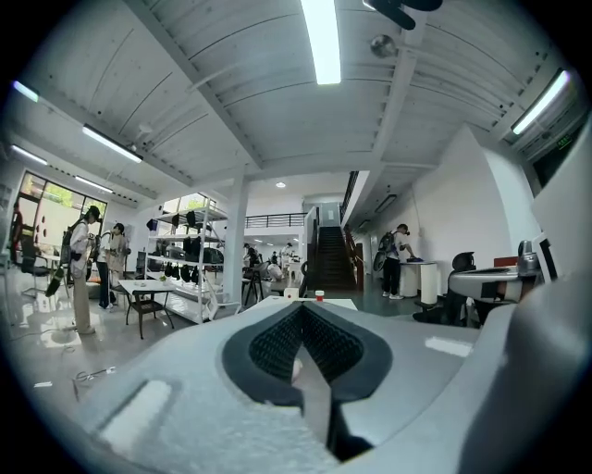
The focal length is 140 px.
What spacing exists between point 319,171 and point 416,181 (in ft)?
7.61

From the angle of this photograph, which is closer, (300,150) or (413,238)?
(300,150)

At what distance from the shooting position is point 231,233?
2196mm

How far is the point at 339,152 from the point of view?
2095 mm

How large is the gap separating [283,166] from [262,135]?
0.63m

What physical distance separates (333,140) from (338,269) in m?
3.71

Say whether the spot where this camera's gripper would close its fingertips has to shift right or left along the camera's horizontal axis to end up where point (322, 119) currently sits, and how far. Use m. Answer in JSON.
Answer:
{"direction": "right", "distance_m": 0.314}

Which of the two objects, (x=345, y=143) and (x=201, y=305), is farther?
(x=345, y=143)

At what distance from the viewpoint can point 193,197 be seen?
12.571 feet

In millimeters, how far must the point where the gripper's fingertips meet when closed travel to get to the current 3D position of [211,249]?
2331

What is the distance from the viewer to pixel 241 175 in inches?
94.40

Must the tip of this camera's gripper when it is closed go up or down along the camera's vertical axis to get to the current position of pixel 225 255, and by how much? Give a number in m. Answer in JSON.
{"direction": "down", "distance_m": 0.323}

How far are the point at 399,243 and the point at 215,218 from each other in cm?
356.5

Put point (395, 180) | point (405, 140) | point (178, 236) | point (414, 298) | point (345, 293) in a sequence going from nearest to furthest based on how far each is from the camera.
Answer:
point (405, 140)
point (178, 236)
point (414, 298)
point (395, 180)
point (345, 293)

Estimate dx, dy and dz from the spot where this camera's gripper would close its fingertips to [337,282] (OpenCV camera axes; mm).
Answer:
(1158, 1437, 3785)

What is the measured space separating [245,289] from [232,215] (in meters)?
1.50

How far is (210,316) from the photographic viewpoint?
1.35m

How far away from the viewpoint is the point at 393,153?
1.90 meters

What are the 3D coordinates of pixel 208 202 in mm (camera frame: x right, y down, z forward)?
(-1360, -461, 1893)

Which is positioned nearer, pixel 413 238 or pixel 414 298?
pixel 414 298

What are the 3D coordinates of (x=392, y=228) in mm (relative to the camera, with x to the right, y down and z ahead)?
(2792, -125, 3635)

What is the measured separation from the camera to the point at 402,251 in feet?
8.12

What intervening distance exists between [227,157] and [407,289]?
4361 mm

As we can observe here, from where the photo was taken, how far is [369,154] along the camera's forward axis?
198.3 cm

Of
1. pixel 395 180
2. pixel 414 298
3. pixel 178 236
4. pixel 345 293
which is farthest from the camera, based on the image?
pixel 345 293

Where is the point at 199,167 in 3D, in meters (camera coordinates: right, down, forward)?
(-2.042, -1.360, 2.386)

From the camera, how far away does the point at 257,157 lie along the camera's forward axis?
7.181 feet
